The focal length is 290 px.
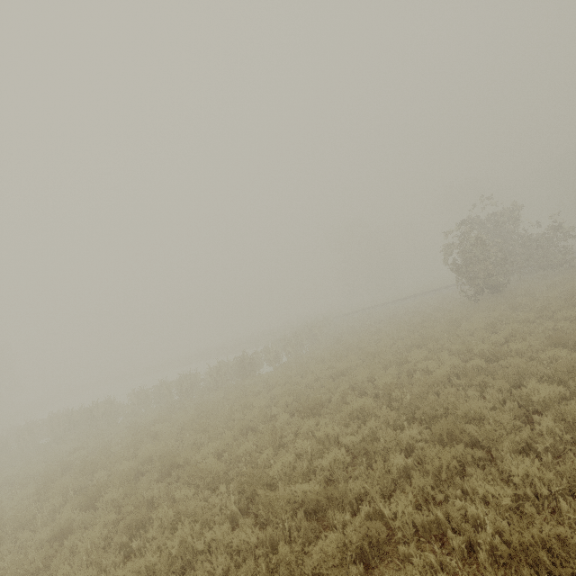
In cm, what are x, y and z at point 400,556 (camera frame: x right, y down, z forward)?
(157, 372, 399)

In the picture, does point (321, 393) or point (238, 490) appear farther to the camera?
point (321, 393)

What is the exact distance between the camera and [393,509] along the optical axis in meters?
4.35

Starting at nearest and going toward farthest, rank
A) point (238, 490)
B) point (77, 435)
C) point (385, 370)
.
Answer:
point (238, 490) < point (385, 370) < point (77, 435)

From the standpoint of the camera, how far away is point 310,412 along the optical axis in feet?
30.1

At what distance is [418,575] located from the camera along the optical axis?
10.9ft

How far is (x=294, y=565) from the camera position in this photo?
3.83 metres

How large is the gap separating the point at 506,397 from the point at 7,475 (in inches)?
726

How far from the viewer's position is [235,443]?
344 inches

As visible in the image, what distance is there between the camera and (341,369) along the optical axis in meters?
13.2

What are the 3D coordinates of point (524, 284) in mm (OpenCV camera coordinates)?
(16740, -223, 20406)

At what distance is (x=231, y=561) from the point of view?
4484mm

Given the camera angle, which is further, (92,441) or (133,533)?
(92,441)

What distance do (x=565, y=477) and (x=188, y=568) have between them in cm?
618

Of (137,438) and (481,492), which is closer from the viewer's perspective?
(481,492)

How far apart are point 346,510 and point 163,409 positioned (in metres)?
14.6

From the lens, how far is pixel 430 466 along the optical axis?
16.4ft

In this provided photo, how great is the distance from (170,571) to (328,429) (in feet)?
13.2

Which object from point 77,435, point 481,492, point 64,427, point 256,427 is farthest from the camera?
point 64,427

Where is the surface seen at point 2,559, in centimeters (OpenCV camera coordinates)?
(-639, 607, 644)

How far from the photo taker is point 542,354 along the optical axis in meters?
7.92

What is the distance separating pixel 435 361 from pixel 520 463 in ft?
22.1

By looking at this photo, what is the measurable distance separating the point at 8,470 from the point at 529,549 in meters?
20.7
